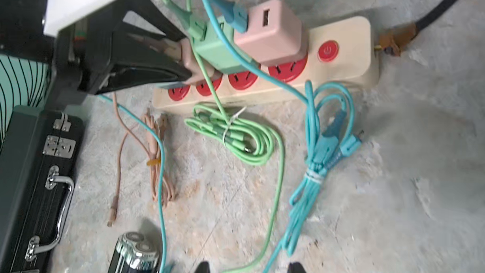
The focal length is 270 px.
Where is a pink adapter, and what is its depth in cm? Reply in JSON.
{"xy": [273, 40], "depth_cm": 19.0}
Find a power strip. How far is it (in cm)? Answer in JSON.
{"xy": [342, 60], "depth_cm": 20.2}
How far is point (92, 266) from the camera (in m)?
0.375
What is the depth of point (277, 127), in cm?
24.8
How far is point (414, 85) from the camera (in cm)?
19.3
